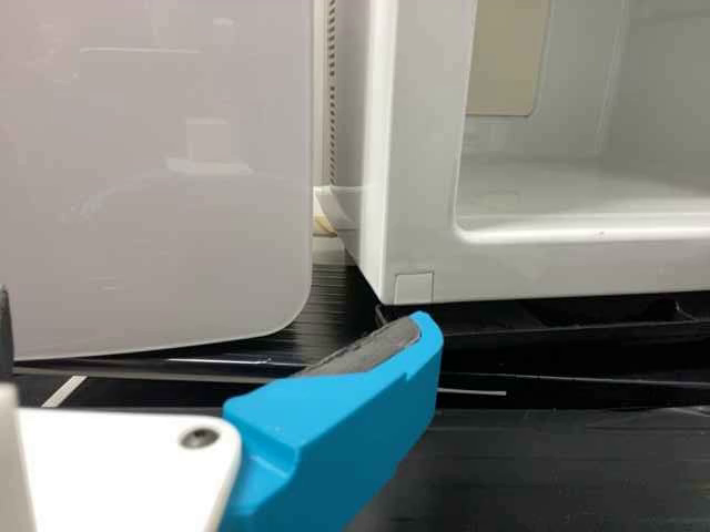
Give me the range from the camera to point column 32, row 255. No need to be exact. about 9 in
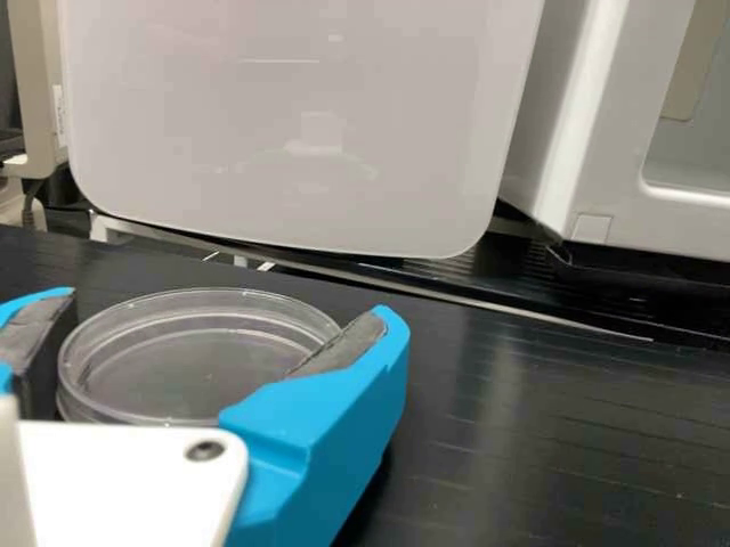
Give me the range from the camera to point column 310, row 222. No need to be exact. about 13 in
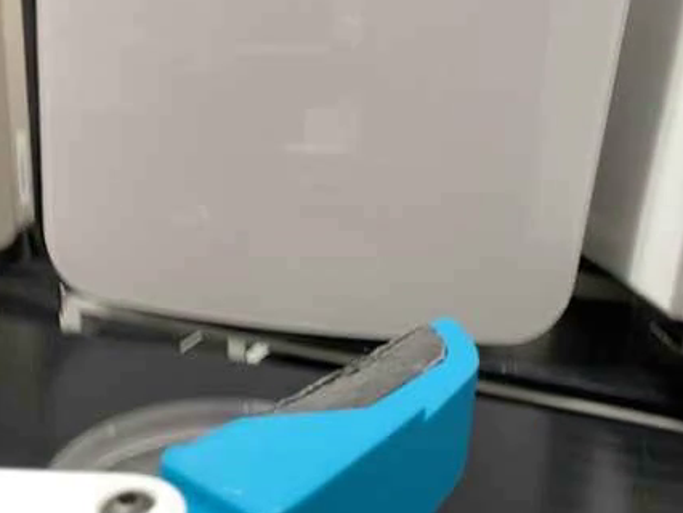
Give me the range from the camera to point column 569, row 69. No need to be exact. about 12 in
